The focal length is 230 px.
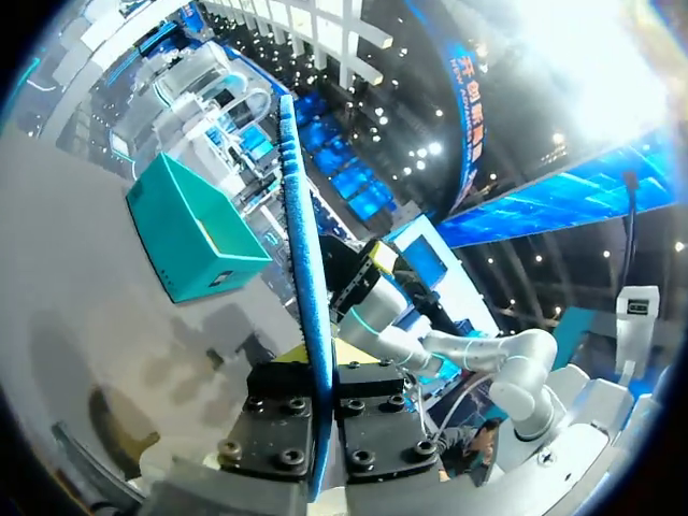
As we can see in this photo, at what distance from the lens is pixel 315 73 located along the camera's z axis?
537.1 centimetres

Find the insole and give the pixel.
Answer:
[309,323]

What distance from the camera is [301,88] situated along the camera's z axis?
614.2 cm

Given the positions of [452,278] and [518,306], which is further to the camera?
[518,306]

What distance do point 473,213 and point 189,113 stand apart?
7051 millimetres

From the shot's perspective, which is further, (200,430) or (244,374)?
(244,374)

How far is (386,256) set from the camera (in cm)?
22.7

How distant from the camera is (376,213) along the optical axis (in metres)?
6.52

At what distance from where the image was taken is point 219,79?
12.626 ft

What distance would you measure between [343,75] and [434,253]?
5.41 metres

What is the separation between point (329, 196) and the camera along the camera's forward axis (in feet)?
21.61

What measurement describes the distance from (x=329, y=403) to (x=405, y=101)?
19.059 ft

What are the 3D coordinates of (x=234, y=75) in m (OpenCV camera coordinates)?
(-2.653, -4.723, 4.053)

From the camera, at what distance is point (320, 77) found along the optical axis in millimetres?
5500

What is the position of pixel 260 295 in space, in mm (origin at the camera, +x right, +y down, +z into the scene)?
(-286, 142, 815)

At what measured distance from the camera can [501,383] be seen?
325mm

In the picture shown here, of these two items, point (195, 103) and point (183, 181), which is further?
point (195, 103)

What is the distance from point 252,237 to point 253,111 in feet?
21.54
